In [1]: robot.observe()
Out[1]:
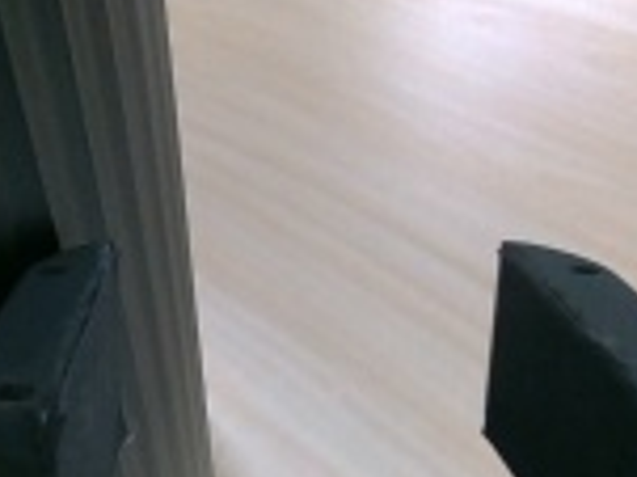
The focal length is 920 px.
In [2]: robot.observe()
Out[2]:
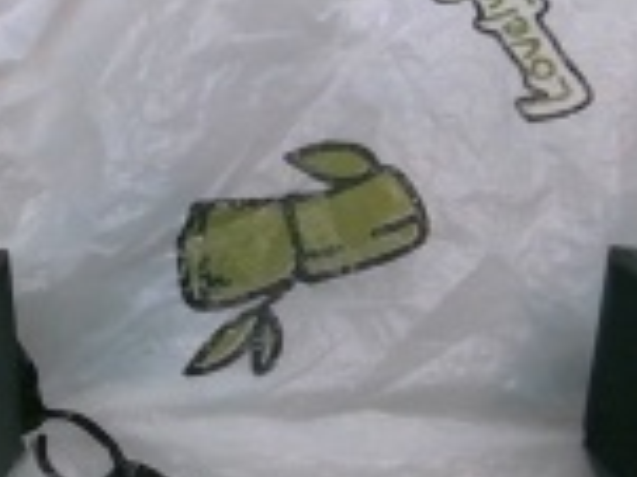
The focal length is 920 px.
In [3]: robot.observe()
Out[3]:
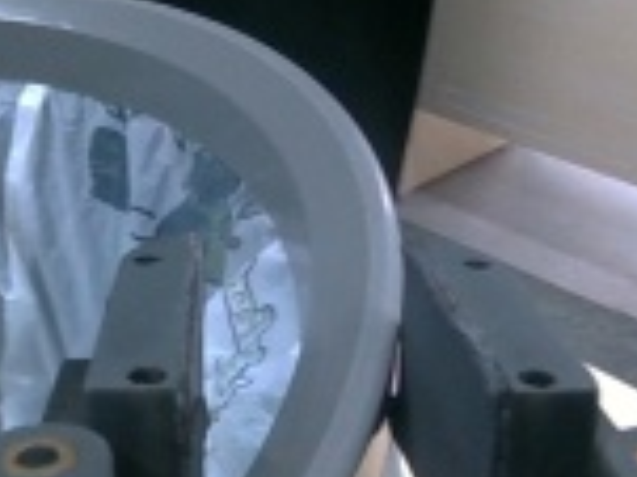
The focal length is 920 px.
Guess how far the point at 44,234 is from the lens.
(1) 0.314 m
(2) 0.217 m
2
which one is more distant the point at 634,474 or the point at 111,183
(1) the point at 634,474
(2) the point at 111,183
2
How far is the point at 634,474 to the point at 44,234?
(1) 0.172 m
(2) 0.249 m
1
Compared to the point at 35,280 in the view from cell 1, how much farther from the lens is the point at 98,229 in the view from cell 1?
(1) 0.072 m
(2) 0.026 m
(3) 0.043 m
2
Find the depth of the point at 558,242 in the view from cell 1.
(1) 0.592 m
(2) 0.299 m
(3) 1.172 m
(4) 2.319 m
2
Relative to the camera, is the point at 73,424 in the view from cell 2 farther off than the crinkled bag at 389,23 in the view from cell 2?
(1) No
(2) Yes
1
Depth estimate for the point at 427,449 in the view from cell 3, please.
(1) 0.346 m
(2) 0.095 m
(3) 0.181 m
2
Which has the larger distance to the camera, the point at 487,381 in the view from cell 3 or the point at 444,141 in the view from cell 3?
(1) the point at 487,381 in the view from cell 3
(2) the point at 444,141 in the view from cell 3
2
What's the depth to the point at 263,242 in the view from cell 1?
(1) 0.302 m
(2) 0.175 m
1
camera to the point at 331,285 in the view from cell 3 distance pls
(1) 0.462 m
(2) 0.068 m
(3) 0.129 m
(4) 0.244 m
3
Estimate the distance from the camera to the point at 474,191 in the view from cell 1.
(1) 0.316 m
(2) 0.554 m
1
